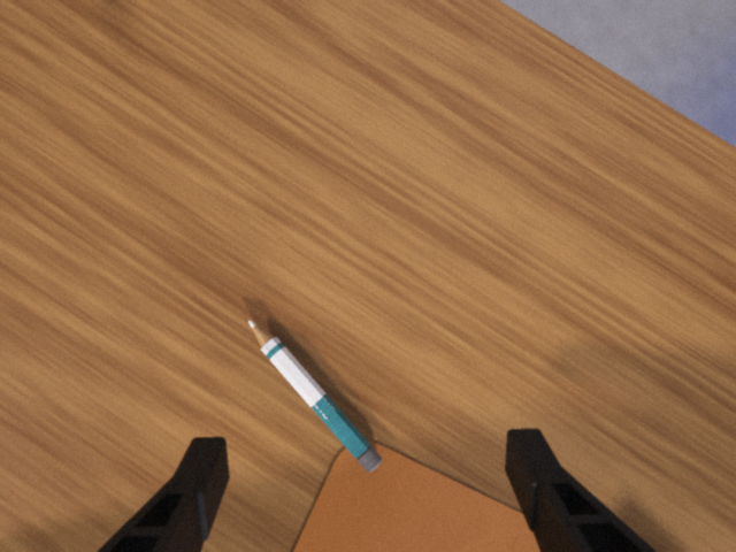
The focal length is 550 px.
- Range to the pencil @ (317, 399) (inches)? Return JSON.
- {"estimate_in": 9.6}
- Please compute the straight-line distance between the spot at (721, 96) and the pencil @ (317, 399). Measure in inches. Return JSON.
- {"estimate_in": 45.9}
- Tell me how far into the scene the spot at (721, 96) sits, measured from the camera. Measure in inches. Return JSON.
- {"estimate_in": 42.3}
